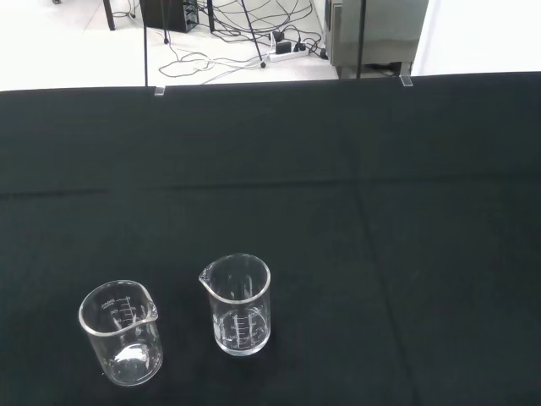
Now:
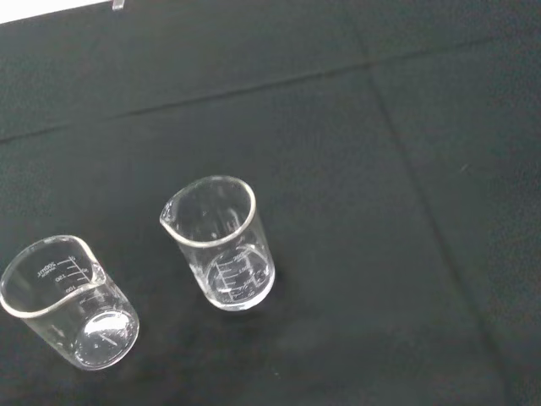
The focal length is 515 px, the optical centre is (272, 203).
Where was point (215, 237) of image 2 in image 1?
[233, 296]
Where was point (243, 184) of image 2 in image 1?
[263, 263]
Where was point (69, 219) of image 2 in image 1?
[111, 265]
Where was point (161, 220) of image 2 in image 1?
[200, 279]
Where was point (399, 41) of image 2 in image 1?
[381, 166]
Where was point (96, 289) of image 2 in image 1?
[149, 323]
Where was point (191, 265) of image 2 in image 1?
[214, 315]
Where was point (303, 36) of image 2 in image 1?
[308, 148]
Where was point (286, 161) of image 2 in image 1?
[287, 246]
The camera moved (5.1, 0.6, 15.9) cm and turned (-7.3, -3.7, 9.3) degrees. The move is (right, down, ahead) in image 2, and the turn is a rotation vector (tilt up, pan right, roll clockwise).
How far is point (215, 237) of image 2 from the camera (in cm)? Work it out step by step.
Match in image 1: (233, 296)
Lens distortion: small
Corrected for the turn = (233, 296) rotated by (7.3, 3.7, -9.3) degrees = (277, 232)
Disparity in x = 277 - 215 = 62 px
Pixels from centre = 277 - 272 = 5 px
Depth = (focal length × move right - pixels from centre × move ahead) / disparity = (515 × 5.1 - 5 × 15.9) / 62 = (2626.5 - 79.5) / 62 = 2547 / 62 = 41.1 cm
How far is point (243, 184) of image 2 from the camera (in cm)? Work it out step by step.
Match in image 1: (263, 263)
Lens distortion: small
Corrected for the turn = (263, 263) rotated by (7.3, 3.7, -9.3) degrees = (301, 195)
Disparity in x = 301 - 243 = 58 px
Pixels from centre = 301 - 272 = 29 px
Depth = (focal length × move right - pixels from centre × move ahead) / disparity = (515 × 5.1 - 29 × 15.9) / 58 = (2626.5 - 461.1) / 58 = 2165.4 / 58 = 37.3 cm
